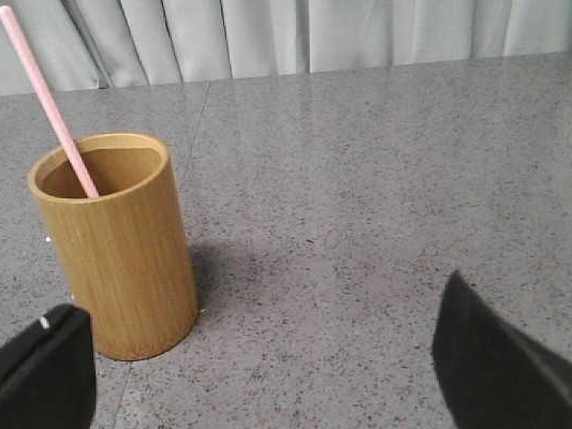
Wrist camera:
Tell me the up/down offset of the salmon-pink chopstick at (6, 13) relative to the end effector's line of sight in the wrist image. (in metres)
=> up: 0.060
What forward distance along the approach axis separates the fingertips from the salmon-pink chopstick at (6, 13) in metres?
=> 0.231
How close are the fingertips to the cup at (120, 240), distance-wise in metres?
=> 0.197
Operator check: the salmon-pink chopstick at (6, 13) left or right of TCP?
=> left
